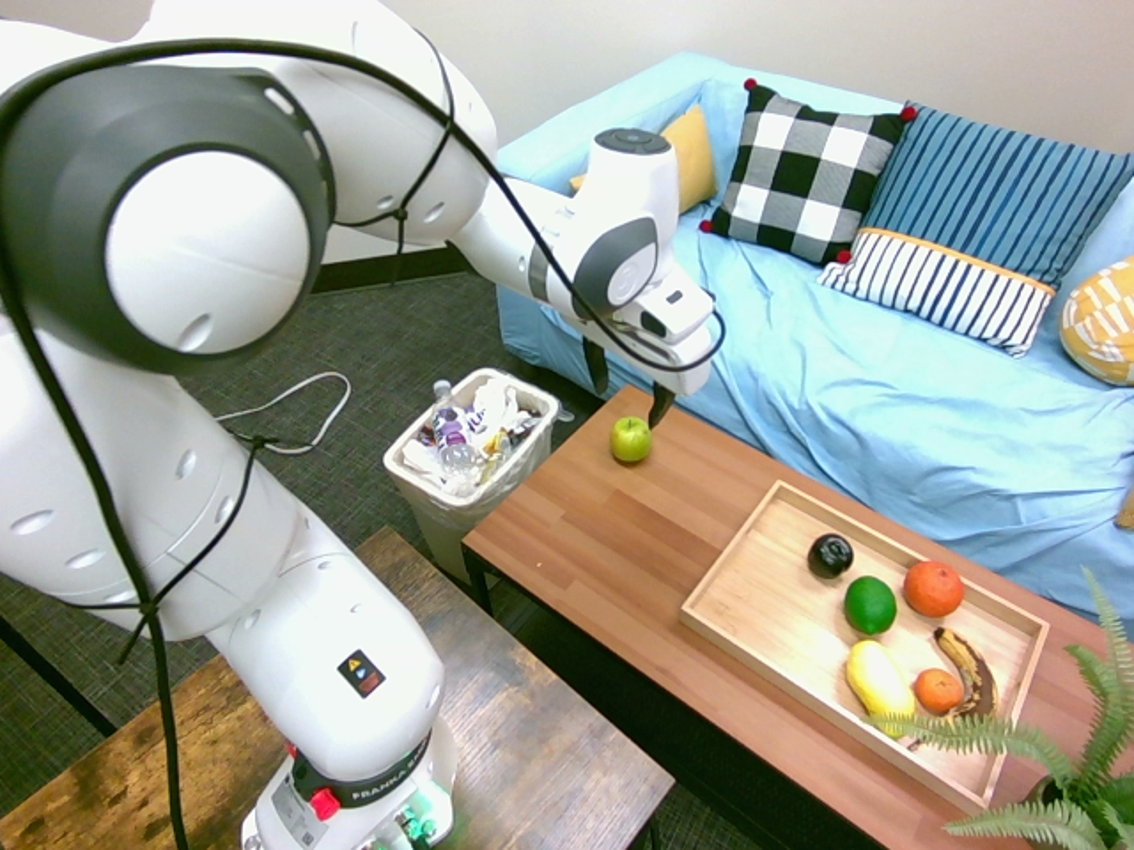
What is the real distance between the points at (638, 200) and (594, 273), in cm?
8.2
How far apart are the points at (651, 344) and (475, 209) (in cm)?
36.8
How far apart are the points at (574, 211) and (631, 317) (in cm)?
14.9
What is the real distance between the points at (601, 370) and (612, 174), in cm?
30.5
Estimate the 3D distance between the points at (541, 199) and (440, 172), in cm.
24.4
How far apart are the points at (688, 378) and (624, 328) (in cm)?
9.4
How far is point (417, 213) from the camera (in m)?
0.39
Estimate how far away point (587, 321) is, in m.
0.81
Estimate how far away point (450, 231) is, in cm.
42.1
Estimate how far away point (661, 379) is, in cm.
78.4
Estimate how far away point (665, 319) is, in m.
0.69
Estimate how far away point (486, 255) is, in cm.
63.6
